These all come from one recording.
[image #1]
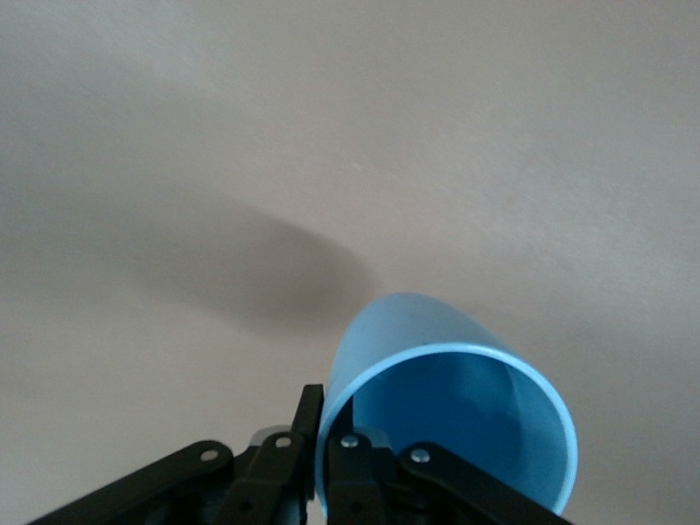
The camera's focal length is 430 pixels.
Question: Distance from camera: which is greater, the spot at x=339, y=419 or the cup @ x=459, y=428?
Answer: The cup @ x=459, y=428

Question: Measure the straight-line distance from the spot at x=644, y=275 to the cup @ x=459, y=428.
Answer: 19.6cm

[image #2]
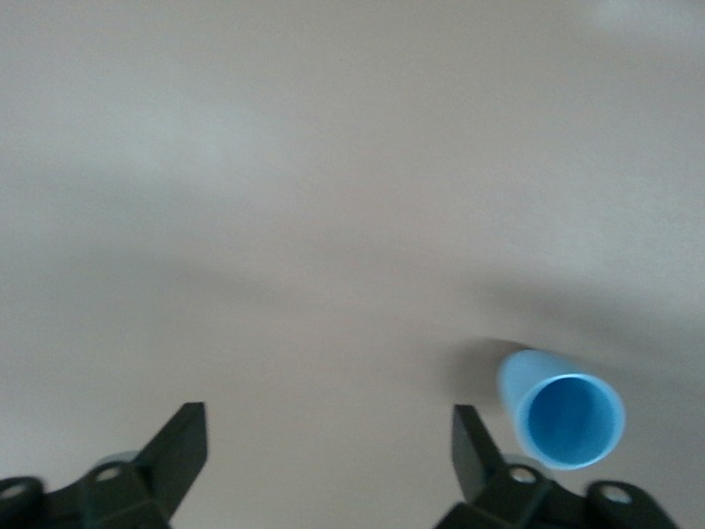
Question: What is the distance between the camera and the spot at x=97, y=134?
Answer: 43.3cm

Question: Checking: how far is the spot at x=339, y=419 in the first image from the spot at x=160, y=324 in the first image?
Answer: 19.8cm

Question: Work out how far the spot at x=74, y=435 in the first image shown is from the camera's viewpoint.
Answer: 30.3cm

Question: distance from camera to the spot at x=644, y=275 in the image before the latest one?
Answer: 28.7cm

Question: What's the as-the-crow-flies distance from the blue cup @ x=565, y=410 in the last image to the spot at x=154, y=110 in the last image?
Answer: 48.5cm

